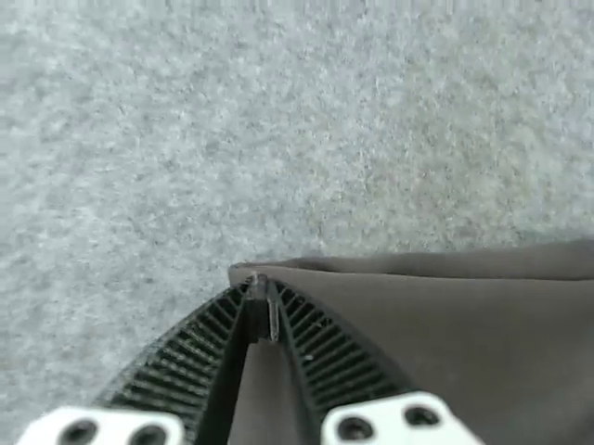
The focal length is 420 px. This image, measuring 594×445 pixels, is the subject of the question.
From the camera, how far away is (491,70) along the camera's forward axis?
18.2 centimetres

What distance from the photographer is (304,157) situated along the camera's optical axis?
0.166m

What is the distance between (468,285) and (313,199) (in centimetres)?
6.4

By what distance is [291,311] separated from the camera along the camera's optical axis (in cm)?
11.2

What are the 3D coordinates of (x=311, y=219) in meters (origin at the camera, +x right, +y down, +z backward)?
(0.009, 0.000, -0.162)

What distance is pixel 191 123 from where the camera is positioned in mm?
162

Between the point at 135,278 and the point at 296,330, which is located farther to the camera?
the point at 135,278

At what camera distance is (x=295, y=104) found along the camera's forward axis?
169 mm

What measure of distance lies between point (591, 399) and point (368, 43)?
0.159m

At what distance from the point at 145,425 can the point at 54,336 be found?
9.2 centimetres

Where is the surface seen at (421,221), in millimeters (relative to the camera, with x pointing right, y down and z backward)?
(53, 1, -167)

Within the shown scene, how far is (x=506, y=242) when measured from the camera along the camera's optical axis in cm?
17.0

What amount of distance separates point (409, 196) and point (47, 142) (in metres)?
0.138

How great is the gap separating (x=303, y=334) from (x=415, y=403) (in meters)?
0.031

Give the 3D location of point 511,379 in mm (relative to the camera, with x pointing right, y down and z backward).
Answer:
(79, 57, -151)

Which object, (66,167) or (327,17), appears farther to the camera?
(327,17)

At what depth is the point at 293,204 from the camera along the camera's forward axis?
0.162m

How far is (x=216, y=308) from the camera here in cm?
11.0

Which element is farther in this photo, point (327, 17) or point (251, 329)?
point (327, 17)

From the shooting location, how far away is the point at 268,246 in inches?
6.23

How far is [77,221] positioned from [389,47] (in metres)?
0.141

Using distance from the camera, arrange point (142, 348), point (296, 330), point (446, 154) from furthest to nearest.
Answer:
point (446, 154)
point (142, 348)
point (296, 330)

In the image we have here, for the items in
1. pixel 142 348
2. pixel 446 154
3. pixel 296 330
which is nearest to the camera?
pixel 296 330
